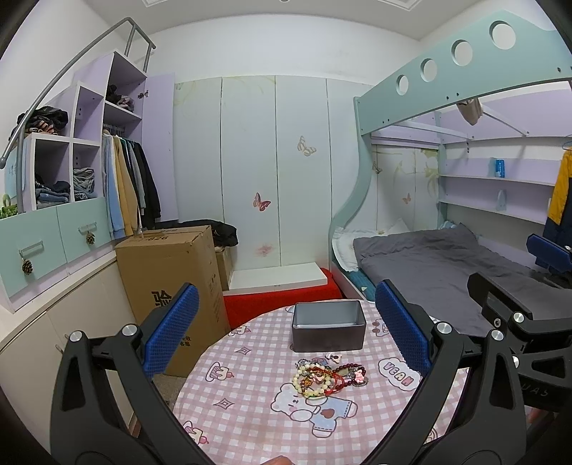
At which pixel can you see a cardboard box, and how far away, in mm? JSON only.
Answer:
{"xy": [172, 286], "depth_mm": 845}

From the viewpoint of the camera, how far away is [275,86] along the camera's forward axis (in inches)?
55.25

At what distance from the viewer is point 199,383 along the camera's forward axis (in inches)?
11.50

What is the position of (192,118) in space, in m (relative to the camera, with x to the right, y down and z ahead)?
(-0.679, -0.733, 1.365)

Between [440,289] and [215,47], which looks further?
[215,47]

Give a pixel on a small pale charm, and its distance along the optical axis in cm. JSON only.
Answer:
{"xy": [335, 356], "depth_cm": 35.7}

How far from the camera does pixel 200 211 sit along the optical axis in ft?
4.900

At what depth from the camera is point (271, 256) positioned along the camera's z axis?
1.623m

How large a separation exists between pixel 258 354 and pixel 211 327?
64.6cm

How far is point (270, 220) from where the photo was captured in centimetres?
157.6

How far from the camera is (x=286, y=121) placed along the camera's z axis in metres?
1.460

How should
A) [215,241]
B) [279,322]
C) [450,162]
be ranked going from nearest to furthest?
[279,322]
[215,241]
[450,162]

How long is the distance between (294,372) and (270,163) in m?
1.356

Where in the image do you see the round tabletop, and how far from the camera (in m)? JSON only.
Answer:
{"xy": [250, 404], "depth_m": 0.257}

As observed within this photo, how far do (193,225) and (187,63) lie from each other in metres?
1.265

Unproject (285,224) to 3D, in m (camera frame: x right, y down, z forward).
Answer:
(-0.015, 0.028, 1.595)

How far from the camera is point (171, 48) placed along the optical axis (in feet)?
3.964

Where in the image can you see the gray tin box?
(328, 324)

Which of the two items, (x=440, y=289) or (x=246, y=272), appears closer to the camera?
(x=440, y=289)

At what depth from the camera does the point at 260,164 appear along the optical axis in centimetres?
149.6

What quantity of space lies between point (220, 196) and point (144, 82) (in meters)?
1.114
